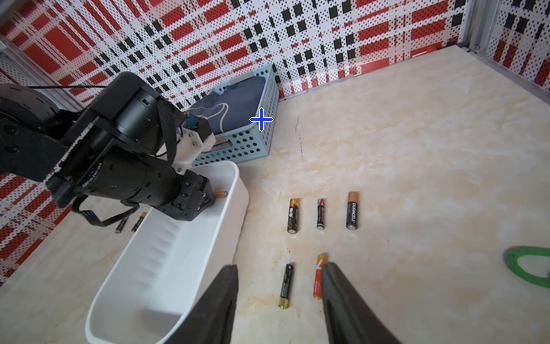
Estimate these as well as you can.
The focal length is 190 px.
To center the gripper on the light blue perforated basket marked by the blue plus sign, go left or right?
Left
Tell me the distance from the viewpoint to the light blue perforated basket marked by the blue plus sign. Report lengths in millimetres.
Roughly 405 millimeters
